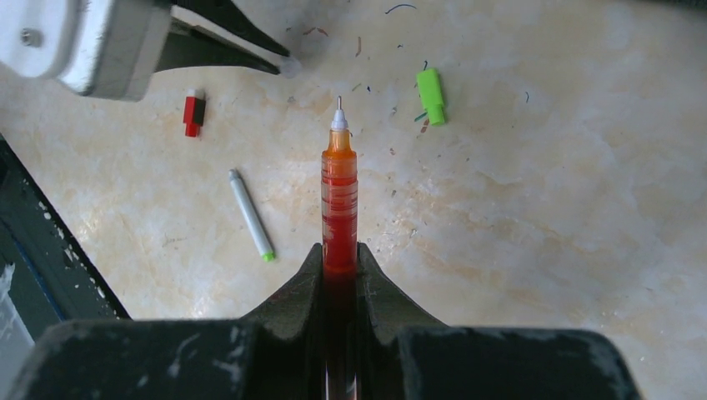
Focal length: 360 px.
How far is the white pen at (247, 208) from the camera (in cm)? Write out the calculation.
Physical span ~ 8.2 cm
Edges: (230, 169), (270, 260)
Span in the image = sqrt((270 - 230)**2 + (260 - 169)**2) = 99 px
Depth = focal length * physical span / span in the image = 360 * 8.2 / 99 = 29.8 cm
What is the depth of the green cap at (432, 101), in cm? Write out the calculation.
Physical span ~ 3.7 cm
Edges: (426, 69), (437, 125)
Span in the image = sqrt((437 - 426)**2 + (125 - 69)**2) = 57 px
Depth = focal length * physical span / span in the image = 360 * 3.7 / 57 = 23.4 cm
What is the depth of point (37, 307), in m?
0.397
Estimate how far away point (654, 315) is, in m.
0.188
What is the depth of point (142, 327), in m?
0.035
